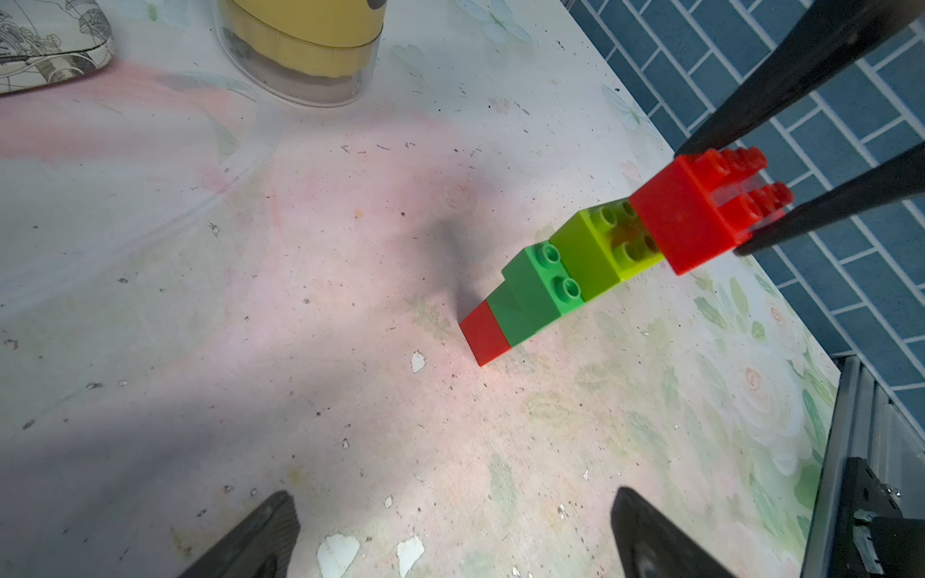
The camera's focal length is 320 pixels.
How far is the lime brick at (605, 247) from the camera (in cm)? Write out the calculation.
True span ≈ 3.1 cm
Edge pixels: (584, 209), (624, 280)
Span in the image = √((624 − 584)² + (280 − 209)²) = 81 px
Depth = focal length × true span ÷ span in the image = 320 × 3.1 ÷ 81 = 12.2 cm
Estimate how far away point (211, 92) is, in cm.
21.2
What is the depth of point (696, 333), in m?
0.34
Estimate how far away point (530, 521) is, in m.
0.19
